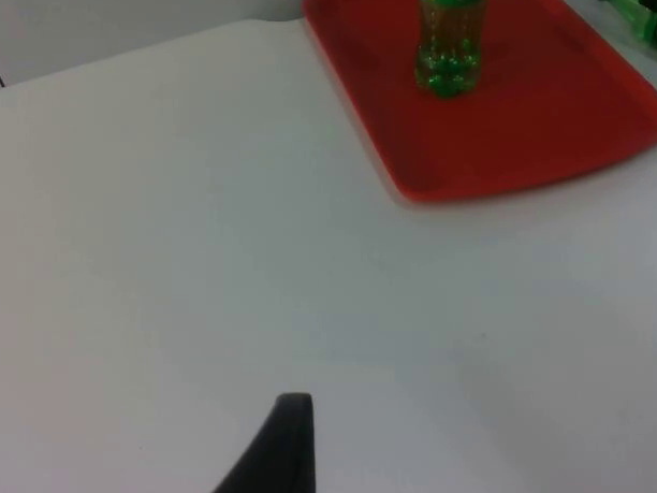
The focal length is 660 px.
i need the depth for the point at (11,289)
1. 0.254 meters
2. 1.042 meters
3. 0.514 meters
3
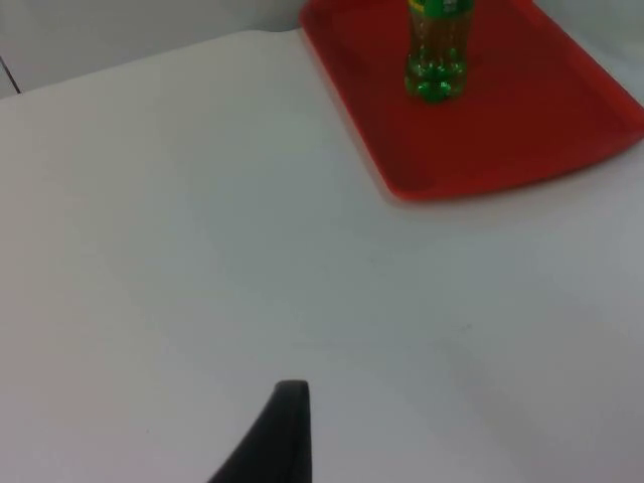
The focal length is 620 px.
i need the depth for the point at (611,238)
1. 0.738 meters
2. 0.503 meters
2
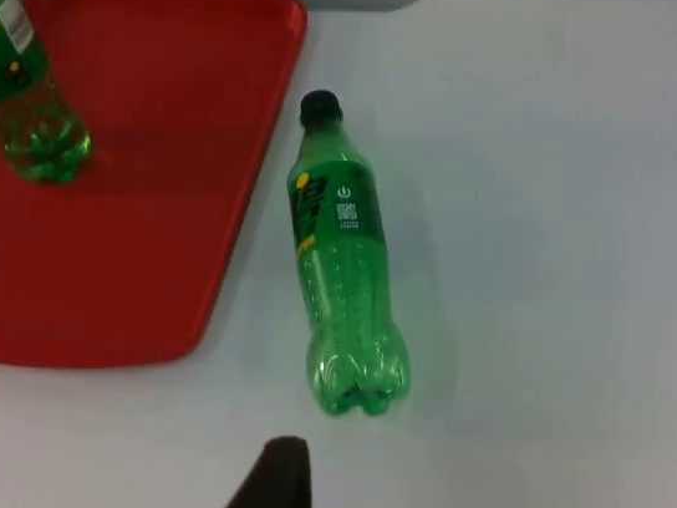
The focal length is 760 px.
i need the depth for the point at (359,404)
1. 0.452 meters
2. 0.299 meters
1
